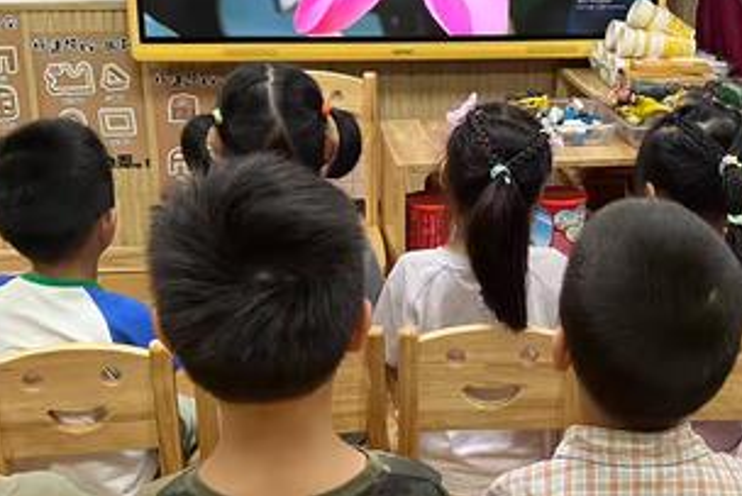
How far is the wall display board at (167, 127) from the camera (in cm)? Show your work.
Edges: (163, 66), (160, 188)
Actual span: about 36.2 cm
Apparent span = sqrt((163 - 160)^2 + (188 - 66)^2) = 122 px
Focal length: about 1140 px
Distance from the camera = focal length * actual span / apparent span = 1140 * 36.2 / 122 = 338.3 cm
